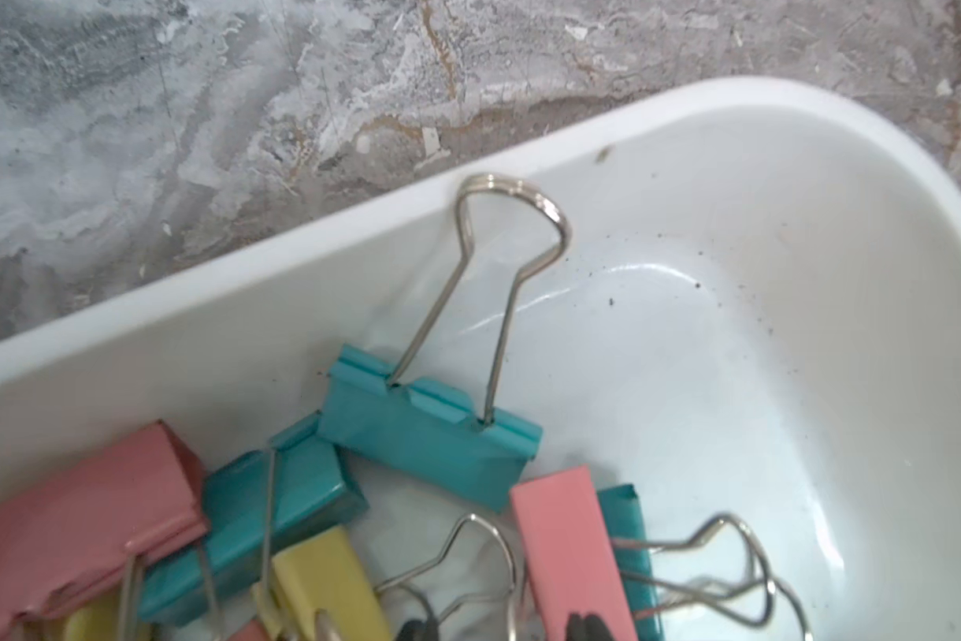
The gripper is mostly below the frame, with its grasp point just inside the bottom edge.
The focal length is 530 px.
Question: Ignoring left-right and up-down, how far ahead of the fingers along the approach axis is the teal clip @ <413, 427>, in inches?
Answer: The teal clip @ <413, 427> is 1.5 inches ahead.

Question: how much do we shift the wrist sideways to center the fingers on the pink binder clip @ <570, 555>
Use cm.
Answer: 1.5 centimeters right.

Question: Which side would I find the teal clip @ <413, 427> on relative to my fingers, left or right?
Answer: Confirmed: left.

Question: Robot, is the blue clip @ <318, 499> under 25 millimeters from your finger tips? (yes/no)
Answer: No

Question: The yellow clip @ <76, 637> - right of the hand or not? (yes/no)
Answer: No

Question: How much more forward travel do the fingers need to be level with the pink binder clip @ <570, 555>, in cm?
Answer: 2.3 centimeters forward.

